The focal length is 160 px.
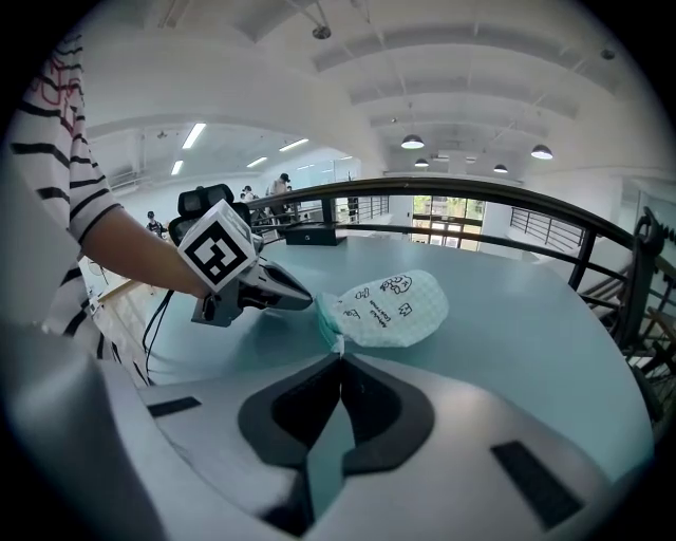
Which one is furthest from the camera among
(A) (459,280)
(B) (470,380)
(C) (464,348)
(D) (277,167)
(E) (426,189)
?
(D) (277,167)

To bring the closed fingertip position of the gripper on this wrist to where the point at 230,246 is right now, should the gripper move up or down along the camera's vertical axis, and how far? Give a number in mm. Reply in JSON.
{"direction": "up", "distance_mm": 82}

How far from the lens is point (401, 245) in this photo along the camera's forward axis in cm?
59.8

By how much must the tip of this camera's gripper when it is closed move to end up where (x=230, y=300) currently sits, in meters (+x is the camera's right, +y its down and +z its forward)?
(-0.138, -0.018, 0.078)

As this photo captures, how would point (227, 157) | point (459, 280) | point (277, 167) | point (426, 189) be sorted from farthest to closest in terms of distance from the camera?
point (277, 167) > point (227, 157) > point (426, 189) > point (459, 280)

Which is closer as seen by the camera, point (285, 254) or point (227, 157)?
point (285, 254)

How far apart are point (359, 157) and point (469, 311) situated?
5.792 metres

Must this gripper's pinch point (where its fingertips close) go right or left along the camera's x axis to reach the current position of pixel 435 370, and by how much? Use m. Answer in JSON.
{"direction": "right", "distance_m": 0.127}

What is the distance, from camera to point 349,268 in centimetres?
44.8

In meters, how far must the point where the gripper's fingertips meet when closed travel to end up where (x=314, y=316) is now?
0.180

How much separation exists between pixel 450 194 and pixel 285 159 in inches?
247.01

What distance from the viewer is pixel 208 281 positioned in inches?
5.96

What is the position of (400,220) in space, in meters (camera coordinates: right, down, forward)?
(2.821, -2.560, 7.145)

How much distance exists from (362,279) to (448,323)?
21.5 centimetres

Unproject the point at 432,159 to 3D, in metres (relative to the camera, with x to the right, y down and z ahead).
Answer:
(3.442, -4.357, 4.809)

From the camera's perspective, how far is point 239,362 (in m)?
0.194

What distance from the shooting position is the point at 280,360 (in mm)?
200

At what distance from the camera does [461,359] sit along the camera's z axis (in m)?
0.175

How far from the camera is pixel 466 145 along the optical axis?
3.825 metres

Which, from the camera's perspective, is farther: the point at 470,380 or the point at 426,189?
the point at 426,189

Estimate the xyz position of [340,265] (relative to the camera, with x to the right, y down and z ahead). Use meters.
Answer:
(-0.002, -0.025, 0.472)

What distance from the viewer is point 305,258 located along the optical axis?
541 millimetres

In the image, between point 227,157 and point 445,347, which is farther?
point 227,157

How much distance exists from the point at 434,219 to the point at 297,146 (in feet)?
21.199

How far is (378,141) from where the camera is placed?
4587mm

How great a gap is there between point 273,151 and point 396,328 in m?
6.397

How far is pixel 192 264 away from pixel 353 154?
5.629 metres
